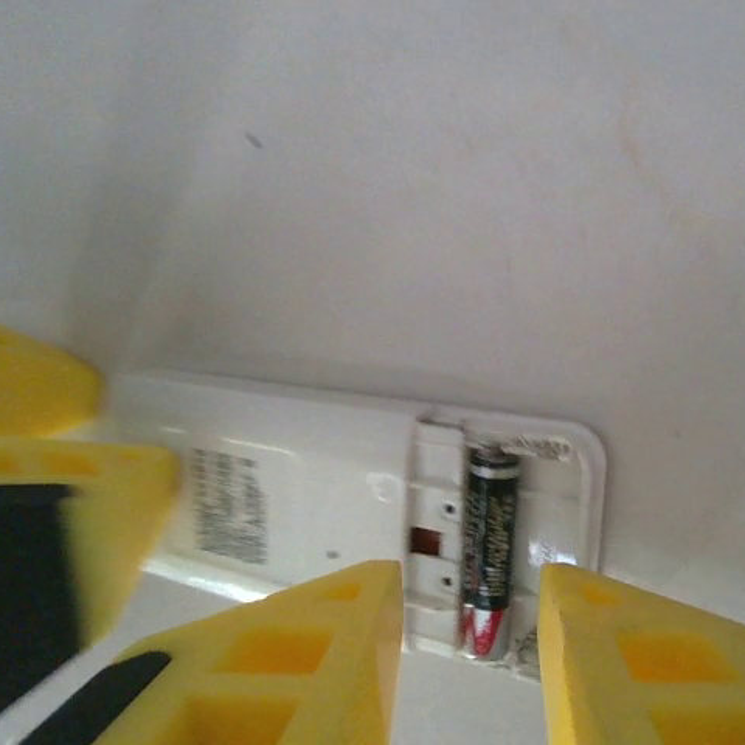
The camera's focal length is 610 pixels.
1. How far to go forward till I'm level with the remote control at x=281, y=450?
Roughly 4.1 cm ahead of the tips.
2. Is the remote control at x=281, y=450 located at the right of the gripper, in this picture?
no
